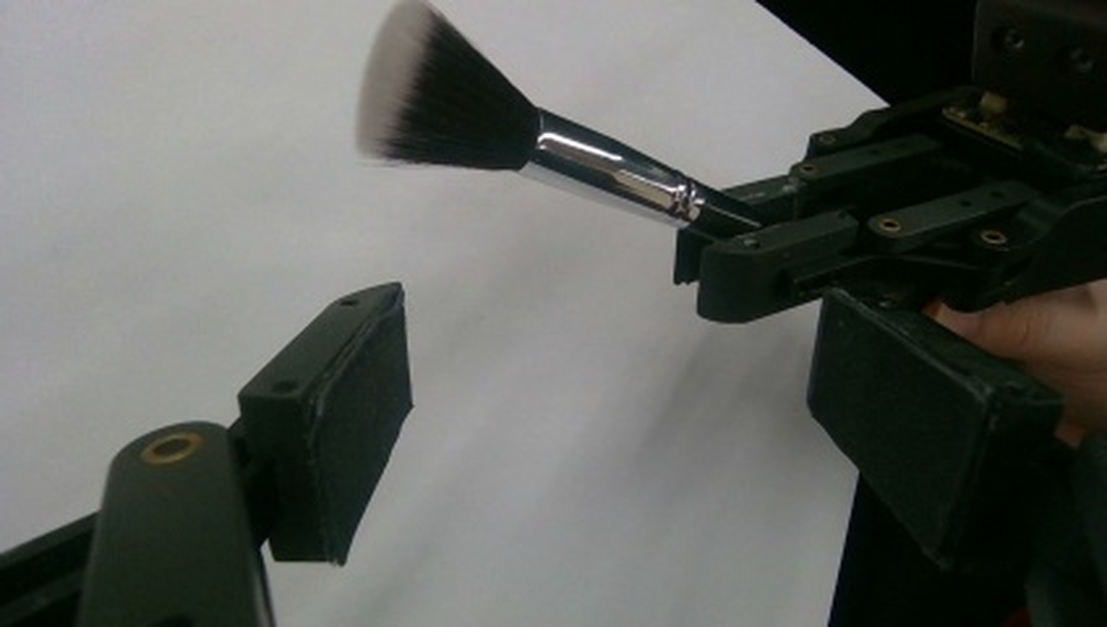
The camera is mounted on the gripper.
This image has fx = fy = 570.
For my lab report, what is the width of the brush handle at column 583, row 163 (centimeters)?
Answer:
1.2 centimeters
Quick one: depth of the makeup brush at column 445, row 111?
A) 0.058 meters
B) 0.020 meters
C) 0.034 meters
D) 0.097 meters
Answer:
D
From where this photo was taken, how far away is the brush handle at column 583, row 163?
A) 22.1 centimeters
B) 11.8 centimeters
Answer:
B
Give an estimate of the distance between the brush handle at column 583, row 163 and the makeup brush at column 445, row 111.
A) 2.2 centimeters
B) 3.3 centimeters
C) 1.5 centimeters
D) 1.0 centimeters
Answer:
B
